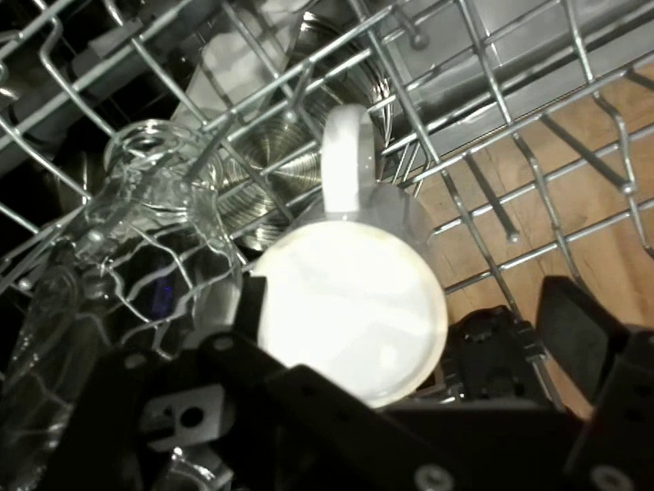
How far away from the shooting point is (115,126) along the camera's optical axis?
0.877 ft

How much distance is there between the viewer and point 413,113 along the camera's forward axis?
0.840 feet

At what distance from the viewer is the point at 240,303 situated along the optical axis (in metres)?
0.136

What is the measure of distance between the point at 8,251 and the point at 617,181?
1.050 ft

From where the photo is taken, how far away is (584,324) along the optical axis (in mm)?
137

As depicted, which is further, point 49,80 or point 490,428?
point 49,80

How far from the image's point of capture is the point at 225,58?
0.270 m

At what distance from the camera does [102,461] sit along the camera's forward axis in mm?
80

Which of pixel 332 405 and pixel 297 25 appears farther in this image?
pixel 297 25

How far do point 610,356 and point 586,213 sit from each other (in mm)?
904

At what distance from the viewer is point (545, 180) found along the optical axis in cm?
26.1

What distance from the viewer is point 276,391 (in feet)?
0.300

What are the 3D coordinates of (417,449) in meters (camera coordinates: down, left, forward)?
(0.031, -0.014, 0.075)

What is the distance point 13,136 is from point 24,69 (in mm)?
39

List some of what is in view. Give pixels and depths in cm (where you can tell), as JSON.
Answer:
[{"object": "white mug", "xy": [351, 307]}, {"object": "black rack clip", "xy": [490, 355], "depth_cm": 29.4}]

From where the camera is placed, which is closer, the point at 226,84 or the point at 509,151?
the point at 226,84

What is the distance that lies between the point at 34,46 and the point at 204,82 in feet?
0.278

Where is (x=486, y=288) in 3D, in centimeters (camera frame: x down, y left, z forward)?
(8.8, -32.7, 103.6)
